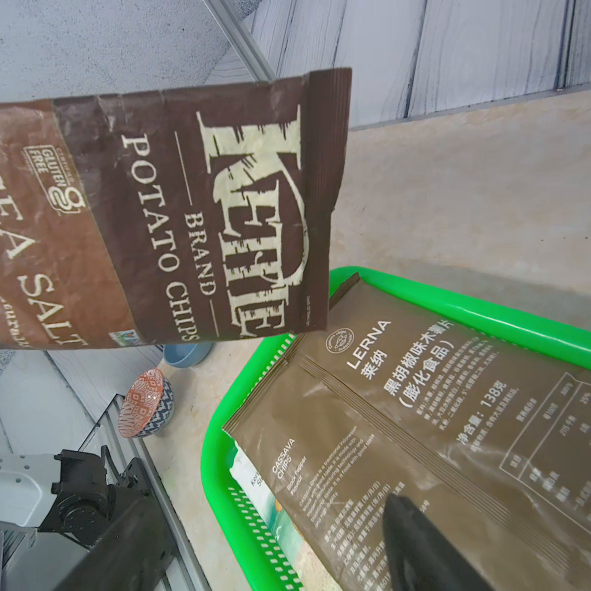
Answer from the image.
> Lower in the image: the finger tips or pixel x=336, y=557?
pixel x=336, y=557
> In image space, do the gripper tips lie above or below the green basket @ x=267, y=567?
above
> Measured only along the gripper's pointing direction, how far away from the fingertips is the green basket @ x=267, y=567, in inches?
around 3.4 in
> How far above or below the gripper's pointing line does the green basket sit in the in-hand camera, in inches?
down 7.5 in
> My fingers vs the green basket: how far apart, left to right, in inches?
left 0.2 in
